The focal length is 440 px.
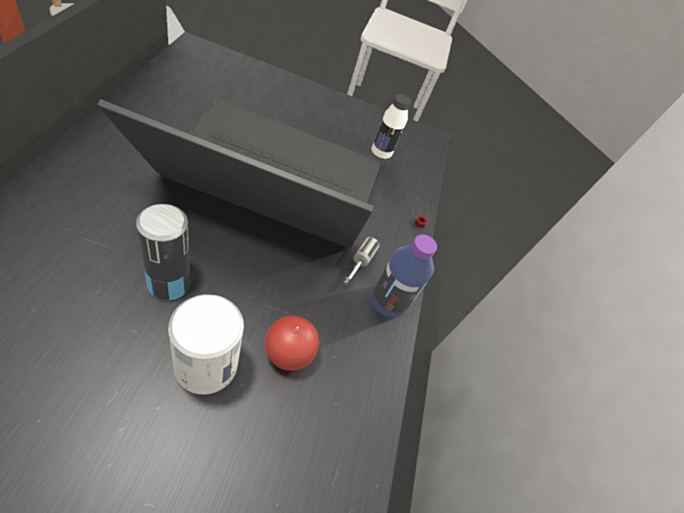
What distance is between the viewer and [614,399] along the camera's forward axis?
2.294ft

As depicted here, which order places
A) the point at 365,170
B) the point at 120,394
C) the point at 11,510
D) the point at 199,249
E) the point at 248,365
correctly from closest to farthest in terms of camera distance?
the point at 11,510, the point at 120,394, the point at 248,365, the point at 199,249, the point at 365,170

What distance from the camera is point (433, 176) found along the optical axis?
868 mm

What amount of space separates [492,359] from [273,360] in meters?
0.819

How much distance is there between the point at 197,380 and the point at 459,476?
0.890m

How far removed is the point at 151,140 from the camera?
539 mm

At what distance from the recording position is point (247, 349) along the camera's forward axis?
0.558 m

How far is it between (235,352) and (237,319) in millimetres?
37

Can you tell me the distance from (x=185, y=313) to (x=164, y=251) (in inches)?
3.24

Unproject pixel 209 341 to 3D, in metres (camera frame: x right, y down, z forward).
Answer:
(-0.133, 0.085, 0.437)

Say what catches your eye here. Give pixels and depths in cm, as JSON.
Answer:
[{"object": "laptop", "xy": [256, 176], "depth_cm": 52.5}, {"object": "bottle", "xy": [392, 126], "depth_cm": 80.4}, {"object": "can", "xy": [205, 343], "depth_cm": 43.5}]

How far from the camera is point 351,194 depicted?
760 mm

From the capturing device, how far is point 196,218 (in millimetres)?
661

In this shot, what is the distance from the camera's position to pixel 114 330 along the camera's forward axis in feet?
1.741

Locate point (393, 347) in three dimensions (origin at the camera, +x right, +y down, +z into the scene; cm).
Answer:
(7.3, 12.8, 61.3)

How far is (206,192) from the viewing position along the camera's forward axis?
69.2 centimetres

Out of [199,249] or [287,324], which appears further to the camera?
[199,249]

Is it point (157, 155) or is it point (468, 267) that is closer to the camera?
point (157, 155)
